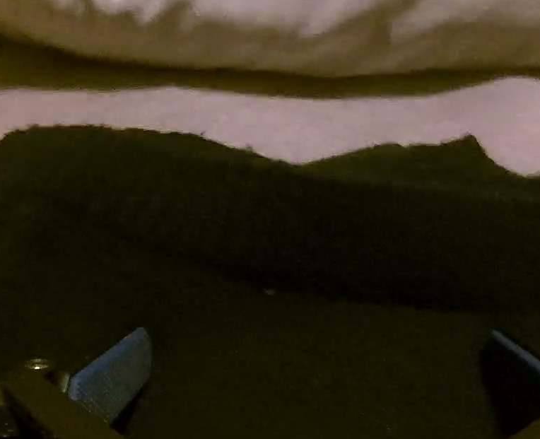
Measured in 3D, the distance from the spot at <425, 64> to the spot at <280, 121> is 10.3 cm.
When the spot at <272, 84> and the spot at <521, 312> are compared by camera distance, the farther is the spot at <272, 84>.
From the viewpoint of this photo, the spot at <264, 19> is 29.5 cm away.
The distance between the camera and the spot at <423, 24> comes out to 29.2 cm.
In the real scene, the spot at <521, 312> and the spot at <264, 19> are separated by 22.2 cm, point to point.
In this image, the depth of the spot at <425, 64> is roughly 31.1 cm.
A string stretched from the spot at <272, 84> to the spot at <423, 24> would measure 10.1 cm.
